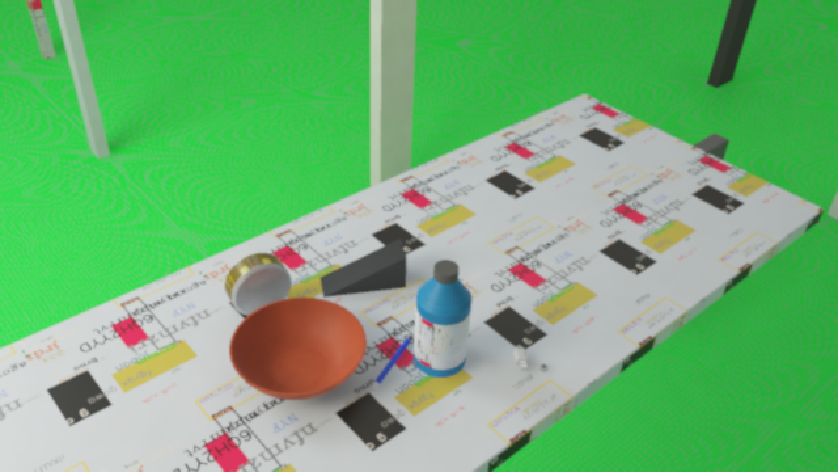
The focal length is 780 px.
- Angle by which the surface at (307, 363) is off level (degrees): 0
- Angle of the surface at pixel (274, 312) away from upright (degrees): 28
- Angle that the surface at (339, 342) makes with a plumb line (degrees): 48
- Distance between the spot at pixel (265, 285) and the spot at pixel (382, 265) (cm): 16.7
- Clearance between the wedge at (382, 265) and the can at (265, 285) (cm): 5.3
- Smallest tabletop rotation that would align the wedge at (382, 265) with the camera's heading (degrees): 76
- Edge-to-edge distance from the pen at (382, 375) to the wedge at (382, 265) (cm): 9.9
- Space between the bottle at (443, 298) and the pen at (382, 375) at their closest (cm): 1.2
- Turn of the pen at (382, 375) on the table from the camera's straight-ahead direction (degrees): 25
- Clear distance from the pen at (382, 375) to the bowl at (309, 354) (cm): 3.1
